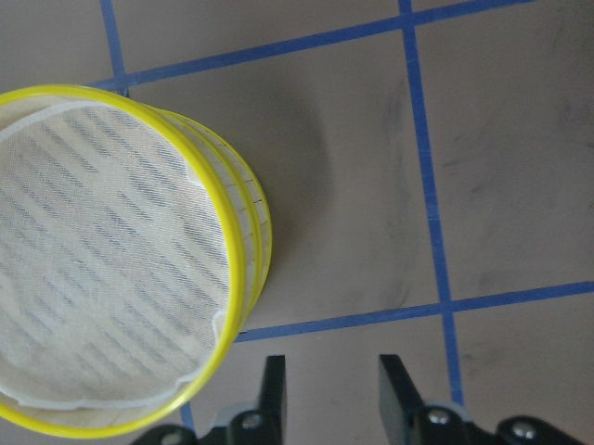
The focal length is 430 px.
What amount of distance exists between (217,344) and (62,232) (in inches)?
5.40

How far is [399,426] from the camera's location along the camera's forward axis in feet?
0.400

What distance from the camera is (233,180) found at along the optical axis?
28.5 cm

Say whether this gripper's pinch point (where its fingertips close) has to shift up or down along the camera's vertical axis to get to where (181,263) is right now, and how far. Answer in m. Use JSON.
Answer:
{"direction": "up", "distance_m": 0.030}

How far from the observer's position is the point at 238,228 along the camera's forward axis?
0.251 metres

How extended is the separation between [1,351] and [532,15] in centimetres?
46.6

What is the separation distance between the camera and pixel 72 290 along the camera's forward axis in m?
0.298

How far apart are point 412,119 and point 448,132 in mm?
31

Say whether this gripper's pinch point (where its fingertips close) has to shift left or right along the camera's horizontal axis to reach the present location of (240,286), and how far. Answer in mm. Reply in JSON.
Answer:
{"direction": "left", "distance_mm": 47}

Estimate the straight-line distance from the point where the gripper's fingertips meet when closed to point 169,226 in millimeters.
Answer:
169

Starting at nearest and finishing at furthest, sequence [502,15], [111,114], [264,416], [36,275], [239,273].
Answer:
[264,416] < [239,273] < [111,114] < [36,275] < [502,15]

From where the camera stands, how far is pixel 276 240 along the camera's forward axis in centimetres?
36.7

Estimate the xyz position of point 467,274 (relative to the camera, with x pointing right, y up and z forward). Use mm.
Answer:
(138, -46, 358)

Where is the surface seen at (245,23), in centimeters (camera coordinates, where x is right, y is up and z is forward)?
(-4.7, 16.0, 34.9)

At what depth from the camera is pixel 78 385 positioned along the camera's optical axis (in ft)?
0.992

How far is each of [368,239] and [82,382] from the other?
0.241m

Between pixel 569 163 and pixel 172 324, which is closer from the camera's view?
pixel 172 324

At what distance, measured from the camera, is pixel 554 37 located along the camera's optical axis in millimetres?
331

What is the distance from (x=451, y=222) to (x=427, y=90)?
10.9cm

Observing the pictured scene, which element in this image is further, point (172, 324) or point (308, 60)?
point (308, 60)

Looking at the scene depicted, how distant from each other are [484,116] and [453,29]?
73mm

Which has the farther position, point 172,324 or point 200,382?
point 172,324

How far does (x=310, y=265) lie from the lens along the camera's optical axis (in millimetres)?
368

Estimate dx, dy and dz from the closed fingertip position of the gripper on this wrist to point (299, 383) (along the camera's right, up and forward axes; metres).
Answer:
(-0.014, -0.086, 0.222)

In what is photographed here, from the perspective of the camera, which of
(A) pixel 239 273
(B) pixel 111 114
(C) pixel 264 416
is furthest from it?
(B) pixel 111 114

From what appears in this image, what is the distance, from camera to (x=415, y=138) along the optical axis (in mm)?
349

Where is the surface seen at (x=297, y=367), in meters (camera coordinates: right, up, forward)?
(-0.005, -0.131, 0.380)
